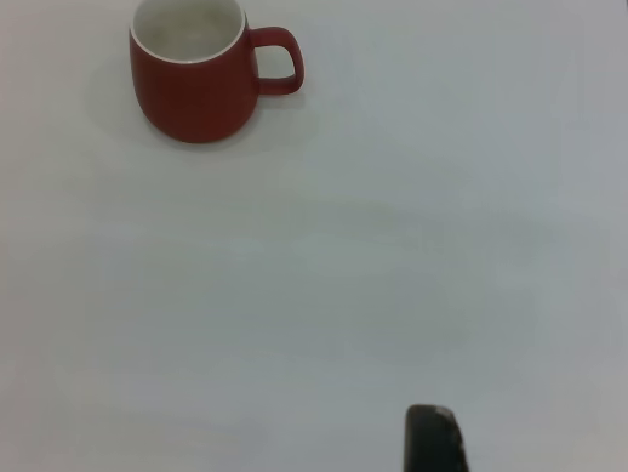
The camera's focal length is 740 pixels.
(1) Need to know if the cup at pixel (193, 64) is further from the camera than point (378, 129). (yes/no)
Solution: no
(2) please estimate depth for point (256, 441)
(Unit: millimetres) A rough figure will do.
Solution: 465 mm
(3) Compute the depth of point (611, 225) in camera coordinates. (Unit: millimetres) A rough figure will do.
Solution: 557 mm
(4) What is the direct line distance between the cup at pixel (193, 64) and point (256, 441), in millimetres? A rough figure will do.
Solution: 250 mm
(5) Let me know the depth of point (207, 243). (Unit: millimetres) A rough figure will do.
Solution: 535 mm
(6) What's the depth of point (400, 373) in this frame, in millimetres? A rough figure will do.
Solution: 492 mm
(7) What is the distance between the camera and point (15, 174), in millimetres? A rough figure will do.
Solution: 558 mm
